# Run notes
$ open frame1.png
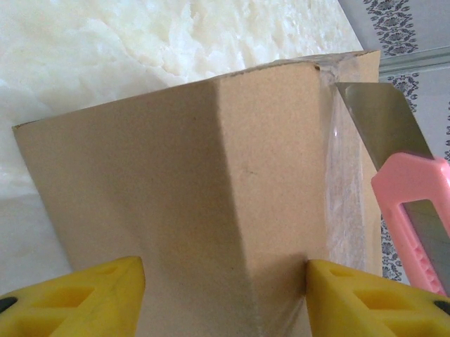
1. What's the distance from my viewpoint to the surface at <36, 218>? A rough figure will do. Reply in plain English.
17 cm.
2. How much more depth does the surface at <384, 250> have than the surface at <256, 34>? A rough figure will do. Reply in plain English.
It's 34 cm deeper.
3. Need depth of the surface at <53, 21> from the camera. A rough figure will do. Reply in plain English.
18 cm.
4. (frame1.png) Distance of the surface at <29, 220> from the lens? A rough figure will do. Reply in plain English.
Roughly 17 cm from the viewpoint.
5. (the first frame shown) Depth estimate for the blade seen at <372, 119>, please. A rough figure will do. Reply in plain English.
The blade seen at <372, 119> sits about 10 cm away.
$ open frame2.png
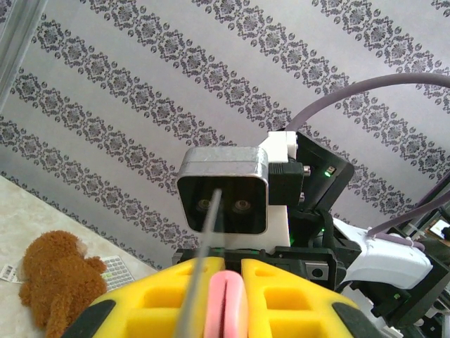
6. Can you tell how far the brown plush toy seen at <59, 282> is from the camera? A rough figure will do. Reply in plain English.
Somewhere near 44 cm.
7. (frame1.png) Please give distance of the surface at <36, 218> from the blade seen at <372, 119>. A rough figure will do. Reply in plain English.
Roughly 19 cm in a straight line.
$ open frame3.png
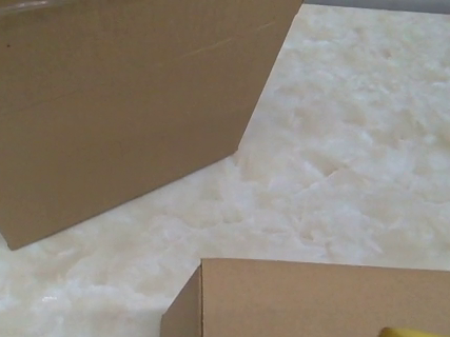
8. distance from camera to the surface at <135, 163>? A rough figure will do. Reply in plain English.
That's 32 cm.
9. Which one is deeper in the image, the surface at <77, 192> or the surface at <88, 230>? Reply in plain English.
That's the surface at <88, 230>.
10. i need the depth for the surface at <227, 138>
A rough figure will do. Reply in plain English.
38 cm.
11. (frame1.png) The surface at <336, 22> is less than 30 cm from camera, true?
Nope.
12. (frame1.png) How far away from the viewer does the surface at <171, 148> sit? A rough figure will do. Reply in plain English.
Estimated at 7 cm.
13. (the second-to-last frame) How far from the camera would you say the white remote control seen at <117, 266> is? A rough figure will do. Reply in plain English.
Maybe 62 cm.
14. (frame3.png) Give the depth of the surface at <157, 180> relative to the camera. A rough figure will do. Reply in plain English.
Maybe 37 cm.
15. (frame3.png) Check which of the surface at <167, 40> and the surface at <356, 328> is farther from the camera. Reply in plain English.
The surface at <167, 40> is further away.
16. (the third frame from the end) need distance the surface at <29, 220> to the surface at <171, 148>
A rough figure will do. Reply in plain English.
Best guess: 15 cm.
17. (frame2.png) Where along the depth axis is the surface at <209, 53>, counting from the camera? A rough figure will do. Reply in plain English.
It's 61 cm away.
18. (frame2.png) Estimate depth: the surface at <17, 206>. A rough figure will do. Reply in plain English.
I'd estimate 61 cm.
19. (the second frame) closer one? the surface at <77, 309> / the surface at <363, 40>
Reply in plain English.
The closer one is the surface at <77, 309>.
